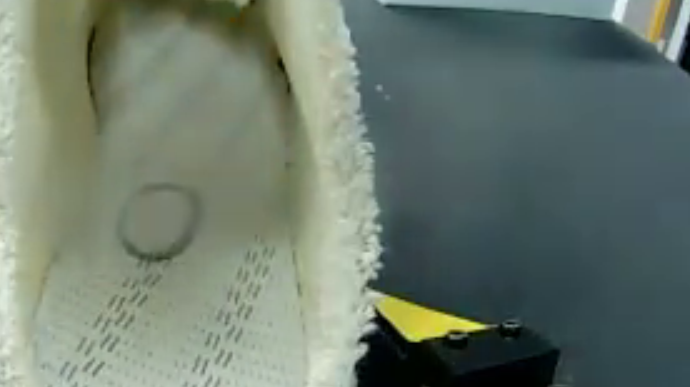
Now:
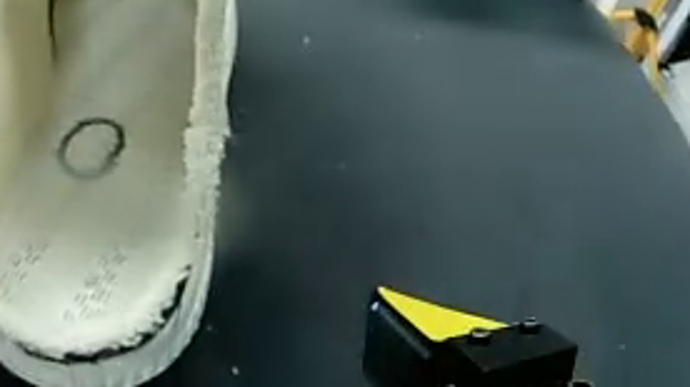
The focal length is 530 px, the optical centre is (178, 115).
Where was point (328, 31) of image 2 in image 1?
[392, 77]
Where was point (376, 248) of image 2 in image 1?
[523, 290]
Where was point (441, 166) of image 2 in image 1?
[552, 191]
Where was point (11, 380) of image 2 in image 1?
out of view
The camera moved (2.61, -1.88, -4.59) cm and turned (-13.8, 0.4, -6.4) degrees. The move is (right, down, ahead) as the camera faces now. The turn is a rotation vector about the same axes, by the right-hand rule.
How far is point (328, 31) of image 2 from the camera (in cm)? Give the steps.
Same point in image 1: (392, 77)
Lens distortion: too large to triangulate
Depth by eye ≈ 28.7 cm
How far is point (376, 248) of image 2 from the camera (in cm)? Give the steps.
Same point in image 1: (523, 290)
Lens distortion: too large to triangulate
Depth by eye ≈ 19.3 cm
